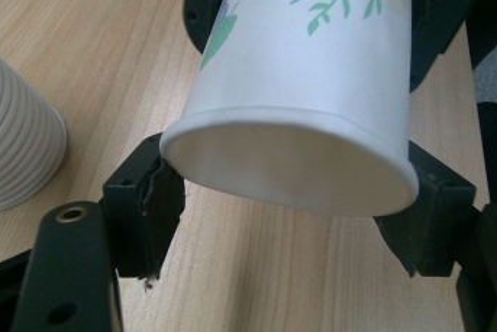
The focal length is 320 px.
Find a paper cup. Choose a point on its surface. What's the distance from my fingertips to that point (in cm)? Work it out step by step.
Where the fingertips would meet: pixel (283, 163), depth ≈ 11.2 cm
Paper cup: pixel (287, 135), depth ≈ 6.0 cm
Forward = object depth - fingertip depth = 6.0 - 11.2 = -5.2 cm
Right of the fingertips ≈ -0.4 cm
Down from the fingertips ≈ -0.6 cm
Distance = √(forward² + right² + down²) = √((-5.2)² + (-0.4)² + (-0.6)²) = 5.2 cm
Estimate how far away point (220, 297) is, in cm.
15.3
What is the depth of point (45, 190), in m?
0.171
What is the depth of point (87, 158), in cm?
17.9
